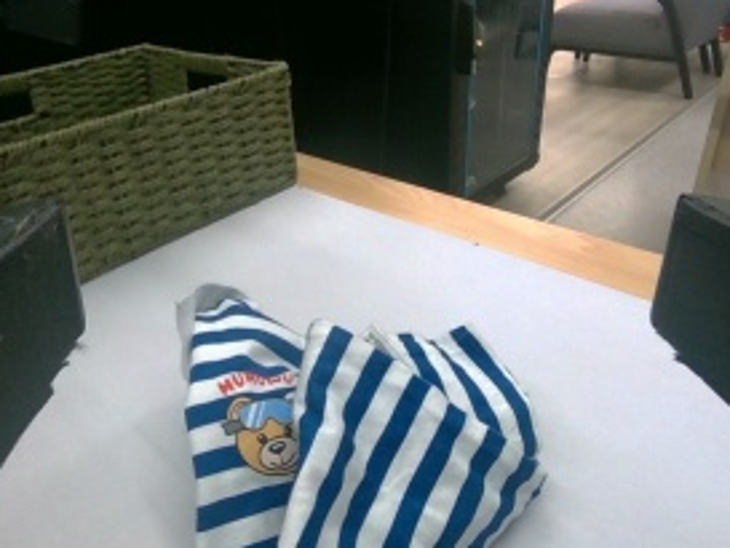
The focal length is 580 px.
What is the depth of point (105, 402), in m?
0.337
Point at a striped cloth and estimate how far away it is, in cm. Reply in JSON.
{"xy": [410, 471], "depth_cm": 22.7}
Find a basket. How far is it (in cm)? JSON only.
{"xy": [140, 132], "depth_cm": 44.7}
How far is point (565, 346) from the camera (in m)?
0.352
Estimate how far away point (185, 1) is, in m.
1.127
